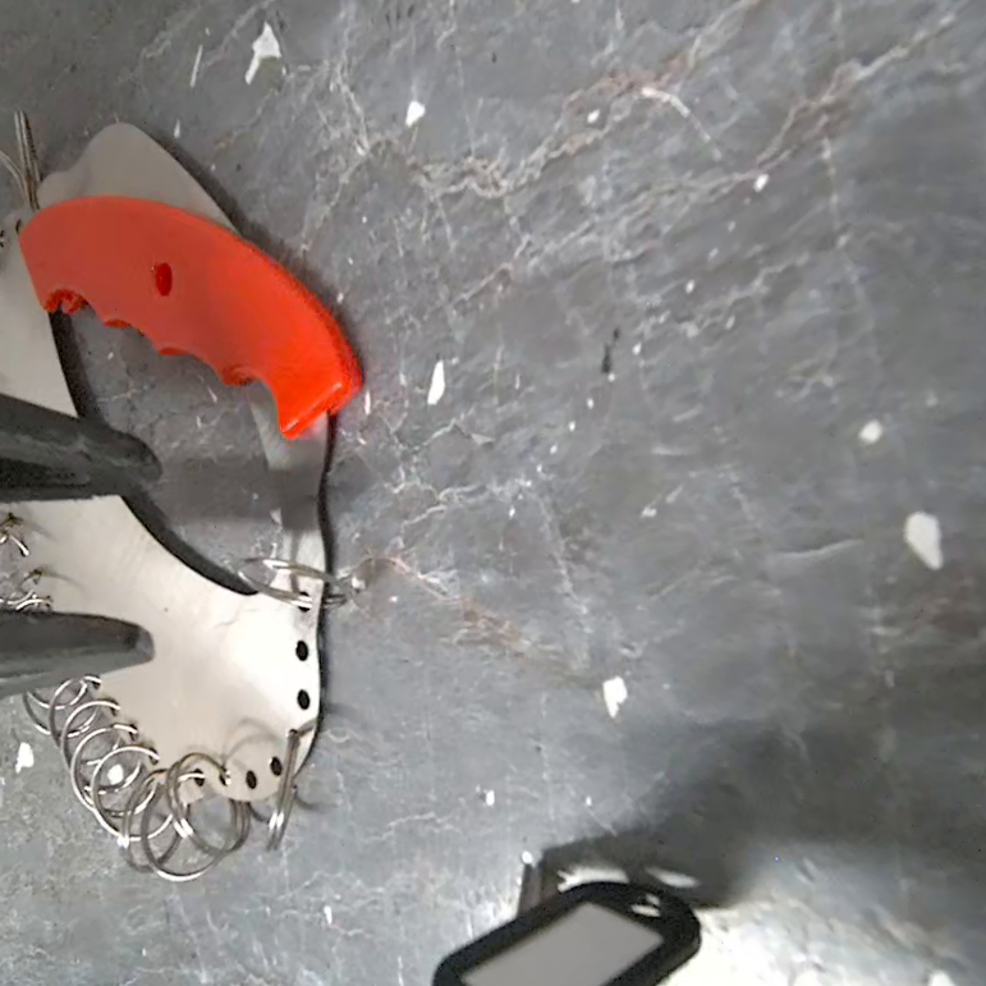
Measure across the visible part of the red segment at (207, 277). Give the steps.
Actual size ≈ 3.0 cm
Edges: (167, 353), (231, 233)
Size in pixels = √((231 − 167)² + (353 − 233)²) = 136 px
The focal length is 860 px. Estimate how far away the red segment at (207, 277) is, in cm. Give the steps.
Depth = focal length × actual size / size in pixels = 860 × 3.0 / 136 = 19.0 cm
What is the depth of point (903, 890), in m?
0.12
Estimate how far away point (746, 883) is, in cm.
12.9
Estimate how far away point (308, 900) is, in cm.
19.0
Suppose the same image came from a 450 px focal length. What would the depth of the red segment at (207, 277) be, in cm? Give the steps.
Depth = focal length × actual size / size in pixels = 450 × 3.0 / 136 = 9.9 cm
